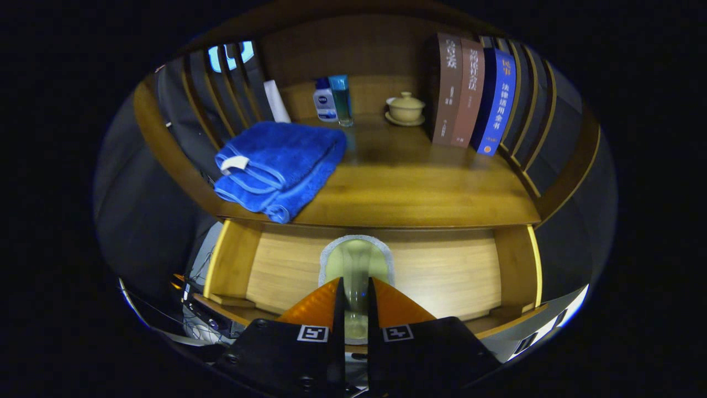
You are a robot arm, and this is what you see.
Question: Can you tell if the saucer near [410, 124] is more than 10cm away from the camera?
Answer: Yes

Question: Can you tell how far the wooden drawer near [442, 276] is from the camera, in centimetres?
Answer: 26.4cm or so.

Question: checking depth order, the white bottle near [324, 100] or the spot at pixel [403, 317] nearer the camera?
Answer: Pretty sure it's the spot at pixel [403, 317].

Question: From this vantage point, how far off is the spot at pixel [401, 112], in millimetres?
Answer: About 305mm.

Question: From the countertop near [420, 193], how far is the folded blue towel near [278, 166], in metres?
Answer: Best guess: 0.190m.

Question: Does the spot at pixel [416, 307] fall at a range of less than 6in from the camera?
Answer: Yes

